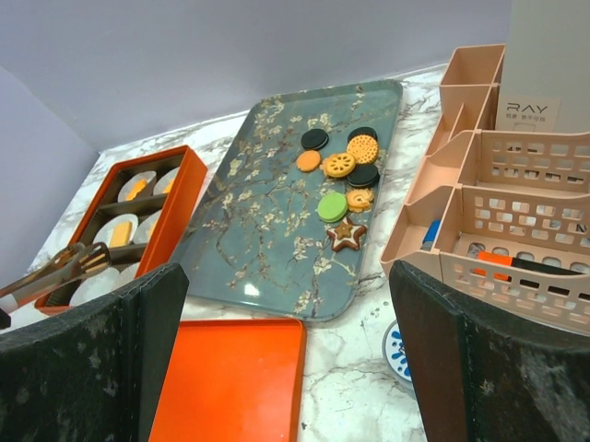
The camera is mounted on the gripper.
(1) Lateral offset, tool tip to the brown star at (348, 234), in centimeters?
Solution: 7.1 cm to the right
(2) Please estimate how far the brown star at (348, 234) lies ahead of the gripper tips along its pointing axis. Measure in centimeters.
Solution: 20.7 cm
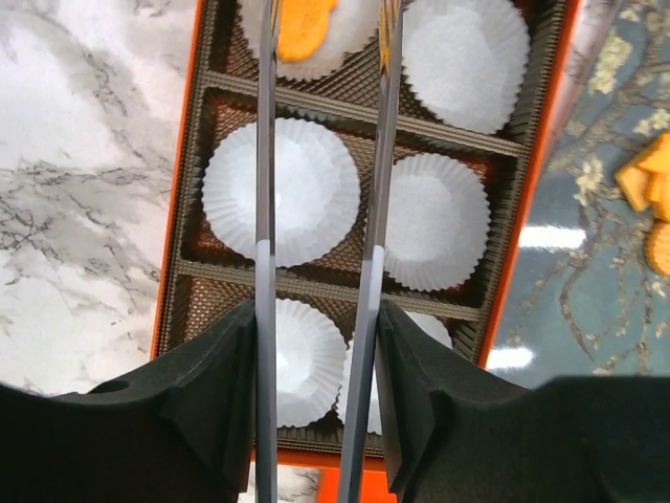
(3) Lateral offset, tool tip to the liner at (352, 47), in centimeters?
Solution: 1.5 cm to the right
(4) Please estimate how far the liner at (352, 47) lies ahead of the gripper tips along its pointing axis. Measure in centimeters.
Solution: 16.5 cm
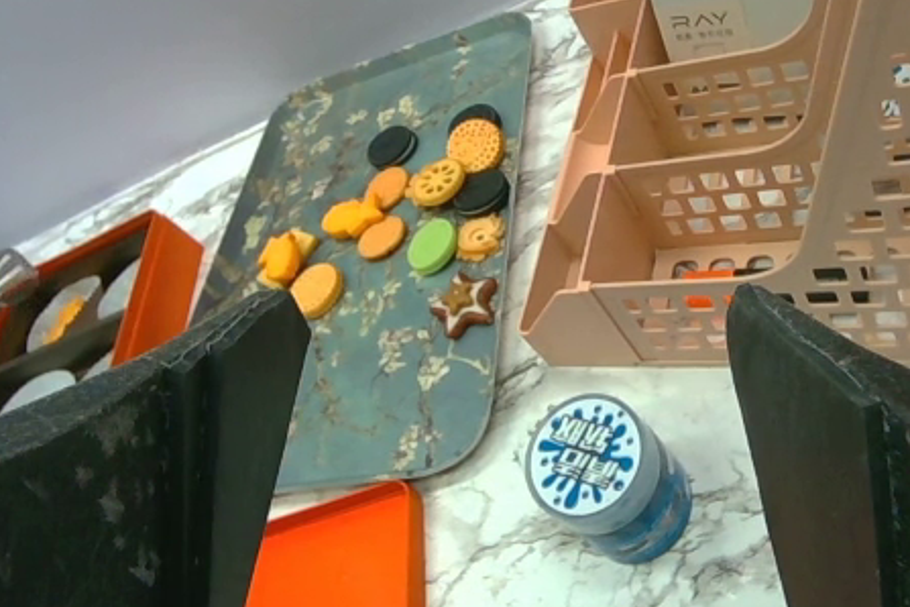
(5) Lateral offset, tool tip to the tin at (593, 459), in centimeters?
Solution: 3.3 cm to the right
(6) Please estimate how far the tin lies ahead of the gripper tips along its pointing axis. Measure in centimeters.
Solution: 7.1 cm
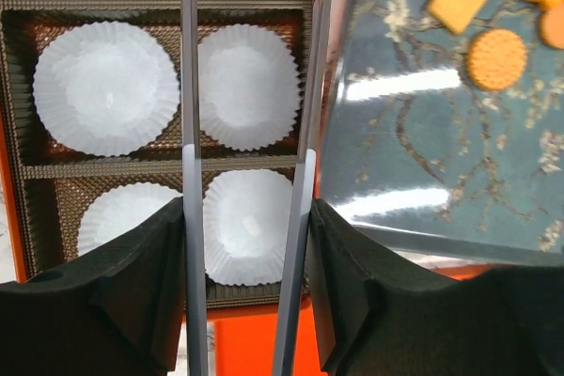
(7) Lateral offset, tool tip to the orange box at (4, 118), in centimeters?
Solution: 15.5 cm to the left
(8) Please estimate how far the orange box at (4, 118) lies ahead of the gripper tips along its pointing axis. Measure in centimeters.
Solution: 8.3 cm
